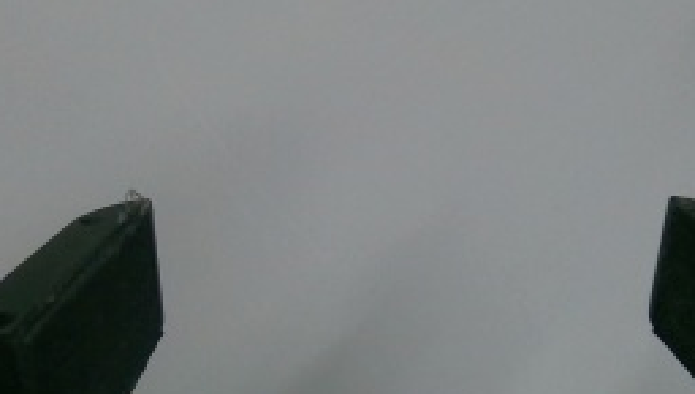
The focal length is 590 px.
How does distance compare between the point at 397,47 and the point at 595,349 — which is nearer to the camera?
the point at 595,349

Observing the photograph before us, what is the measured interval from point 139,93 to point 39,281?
162 millimetres

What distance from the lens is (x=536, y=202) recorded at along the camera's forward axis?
19.6 cm

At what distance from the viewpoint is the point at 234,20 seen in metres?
0.25

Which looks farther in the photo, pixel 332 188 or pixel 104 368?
pixel 332 188

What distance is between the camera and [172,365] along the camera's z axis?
156 mm

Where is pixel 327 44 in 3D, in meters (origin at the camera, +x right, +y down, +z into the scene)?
(-0.009, -0.063, 0.242)

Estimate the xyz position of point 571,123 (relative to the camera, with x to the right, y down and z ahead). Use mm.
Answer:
(83, -27, 220)

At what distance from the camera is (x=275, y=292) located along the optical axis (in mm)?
171

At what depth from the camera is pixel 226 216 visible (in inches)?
7.33

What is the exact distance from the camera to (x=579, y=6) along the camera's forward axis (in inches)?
10.57

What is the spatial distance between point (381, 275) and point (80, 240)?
108 millimetres

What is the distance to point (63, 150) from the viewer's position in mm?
200

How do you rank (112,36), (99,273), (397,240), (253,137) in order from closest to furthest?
(99,273) → (397,240) → (253,137) → (112,36)

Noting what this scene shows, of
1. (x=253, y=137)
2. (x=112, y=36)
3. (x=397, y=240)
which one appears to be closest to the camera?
(x=397, y=240)

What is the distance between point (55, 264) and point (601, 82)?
22.0 centimetres

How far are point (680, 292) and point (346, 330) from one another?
3.64 inches

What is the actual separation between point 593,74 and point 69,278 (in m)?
0.22

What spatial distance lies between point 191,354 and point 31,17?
172 mm

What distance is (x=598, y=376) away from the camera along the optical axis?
0.522 feet

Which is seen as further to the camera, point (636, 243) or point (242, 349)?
point (636, 243)

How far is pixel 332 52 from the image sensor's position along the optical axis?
239mm

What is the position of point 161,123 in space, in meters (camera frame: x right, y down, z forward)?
(-0.067, -0.026, 0.210)
